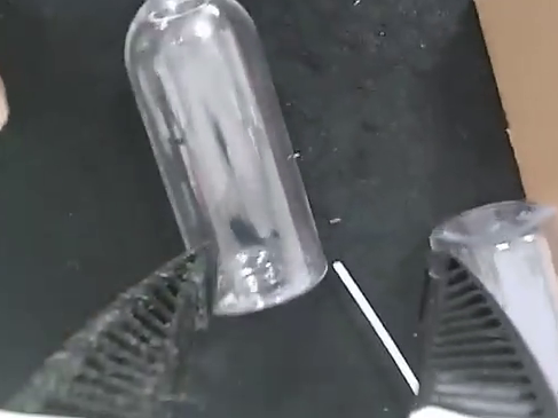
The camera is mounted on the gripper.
Question: For this image, is the surface at (291, 55) less than 10cm away from the camera? True or false?
Answer: False.

Question: What distance is the surface at (435, 230) from the camera at? (Unit: cm)
Answer: Approximately 19.3cm.

Question: Along the viewing direction, how far away is the surface at (299, 353)? (Unit: cm)
Answer: Close to 19.5cm.

Question: Guess how far the surface at (55, 260) is from the lens. (Unit: cm)
Answer: Somewhere near 18.2cm.

Question: Give me the depth of the surface at (68, 213). (Unit: cm)
Answer: That's 18.0cm.

